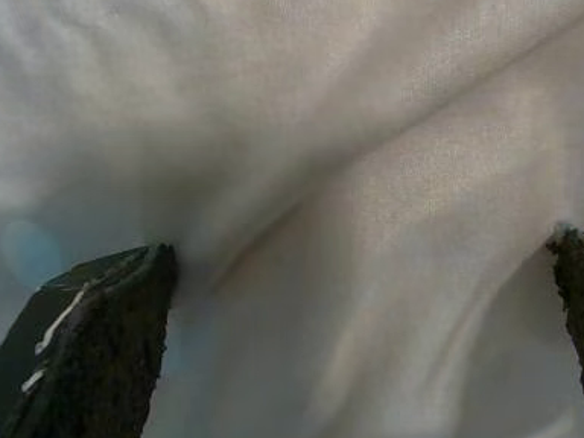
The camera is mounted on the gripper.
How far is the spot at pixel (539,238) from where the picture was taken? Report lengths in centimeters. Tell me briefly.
About 10.3 cm from the camera.
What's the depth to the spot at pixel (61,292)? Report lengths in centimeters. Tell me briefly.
Depth: 8.1 cm.
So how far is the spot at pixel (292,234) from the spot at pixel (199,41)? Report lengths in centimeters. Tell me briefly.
Somewhere around 3.6 cm.
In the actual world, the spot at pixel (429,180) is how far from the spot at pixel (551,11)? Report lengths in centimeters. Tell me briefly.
Roughly 3.0 cm in a straight line.
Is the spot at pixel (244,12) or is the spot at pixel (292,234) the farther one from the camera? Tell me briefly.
The spot at pixel (292,234) is further.
